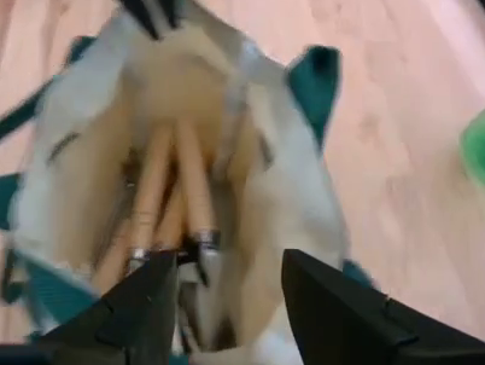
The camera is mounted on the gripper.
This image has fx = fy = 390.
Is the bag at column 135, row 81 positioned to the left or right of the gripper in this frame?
left
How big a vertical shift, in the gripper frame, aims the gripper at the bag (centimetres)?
3.8 cm up
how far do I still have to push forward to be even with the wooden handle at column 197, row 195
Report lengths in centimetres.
about 14.4 cm
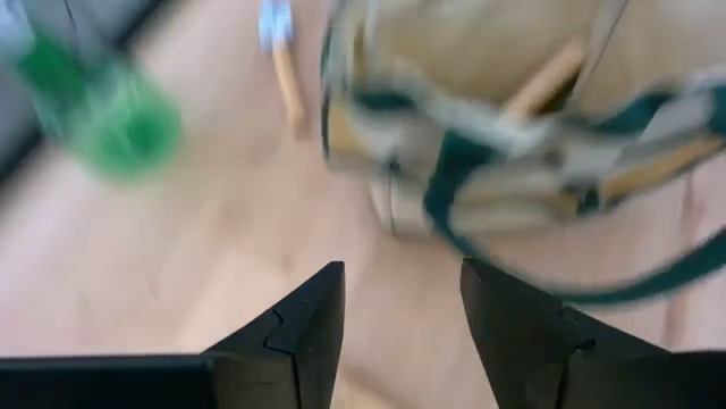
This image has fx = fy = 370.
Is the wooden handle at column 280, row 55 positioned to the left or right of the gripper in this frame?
left
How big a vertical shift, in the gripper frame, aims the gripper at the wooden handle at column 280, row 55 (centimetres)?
7.2 cm up
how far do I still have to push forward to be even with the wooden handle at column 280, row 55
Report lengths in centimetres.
about 25.2 cm
